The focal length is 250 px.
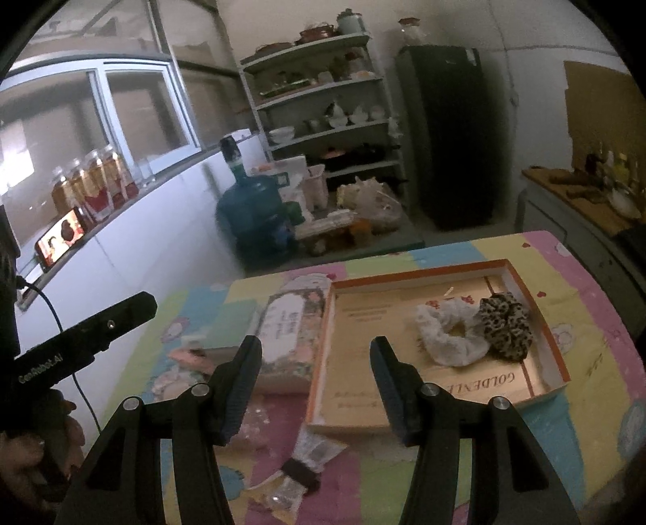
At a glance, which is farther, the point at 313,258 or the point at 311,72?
the point at 311,72

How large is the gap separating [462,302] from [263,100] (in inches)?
74.74

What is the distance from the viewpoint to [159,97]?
822mm

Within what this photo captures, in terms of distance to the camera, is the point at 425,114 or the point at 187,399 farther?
the point at 425,114

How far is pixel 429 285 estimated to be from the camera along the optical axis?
0.361 m

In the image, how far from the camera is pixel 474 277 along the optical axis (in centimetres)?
33.8

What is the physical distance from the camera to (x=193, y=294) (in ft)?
1.807

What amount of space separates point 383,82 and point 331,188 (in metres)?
0.965

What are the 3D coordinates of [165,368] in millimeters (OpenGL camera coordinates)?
(-285, -172, -378)

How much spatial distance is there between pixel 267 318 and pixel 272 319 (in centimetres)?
1.0

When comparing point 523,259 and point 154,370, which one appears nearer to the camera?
point 523,259

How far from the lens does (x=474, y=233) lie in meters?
1.697

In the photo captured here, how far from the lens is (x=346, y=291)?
39.3 centimetres

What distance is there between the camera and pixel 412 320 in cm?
32.2

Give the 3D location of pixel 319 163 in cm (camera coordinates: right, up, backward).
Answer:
(1.2, 89.3, -183.6)

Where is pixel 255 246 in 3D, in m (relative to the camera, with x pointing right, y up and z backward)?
(-0.274, 0.131, -1.063)

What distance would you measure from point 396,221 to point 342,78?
1373mm

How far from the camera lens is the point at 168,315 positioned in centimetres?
51.4

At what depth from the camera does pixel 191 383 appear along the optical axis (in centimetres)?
30.6

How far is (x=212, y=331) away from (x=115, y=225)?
43.4 centimetres

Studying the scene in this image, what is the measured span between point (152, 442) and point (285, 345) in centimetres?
22.6

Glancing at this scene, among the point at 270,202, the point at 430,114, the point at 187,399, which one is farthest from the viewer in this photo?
the point at 430,114

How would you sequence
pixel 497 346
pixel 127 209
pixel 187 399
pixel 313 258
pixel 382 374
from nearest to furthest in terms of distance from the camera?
pixel 187 399 → pixel 382 374 → pixel 497 346 → pixel 127 209 → pixel 313 258
